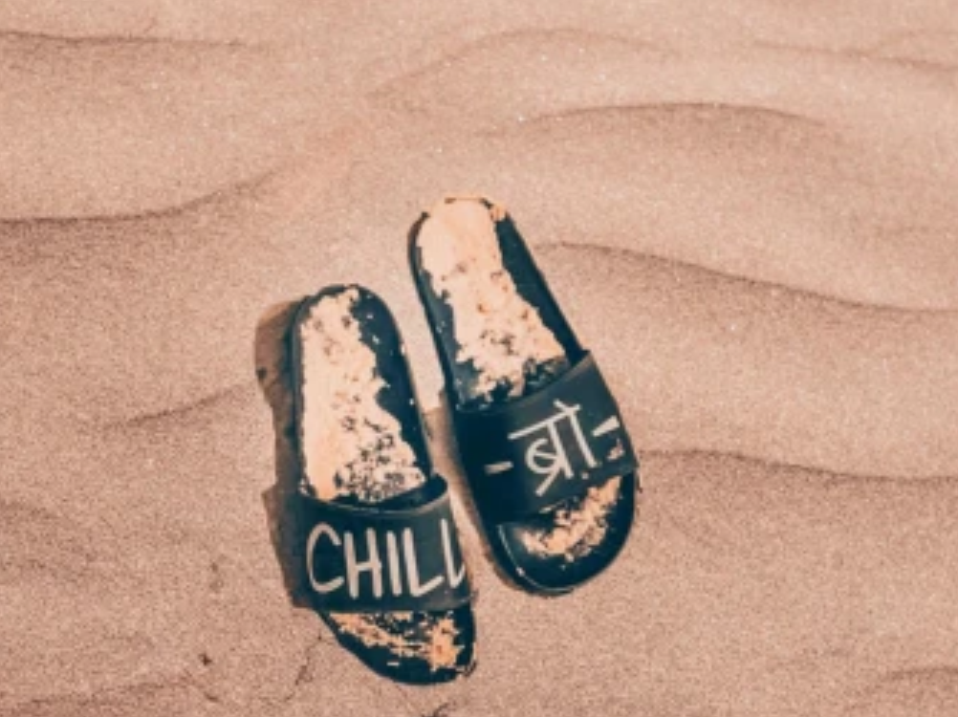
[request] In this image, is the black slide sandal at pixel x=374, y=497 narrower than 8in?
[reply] Yes.
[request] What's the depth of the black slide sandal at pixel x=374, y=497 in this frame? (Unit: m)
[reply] Its depth is about 1.194m.
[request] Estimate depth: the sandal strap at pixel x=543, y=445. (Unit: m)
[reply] It's 1.200m away.
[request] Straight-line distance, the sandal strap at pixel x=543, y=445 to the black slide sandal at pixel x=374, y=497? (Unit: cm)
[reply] Around 11.2cm, point to point.
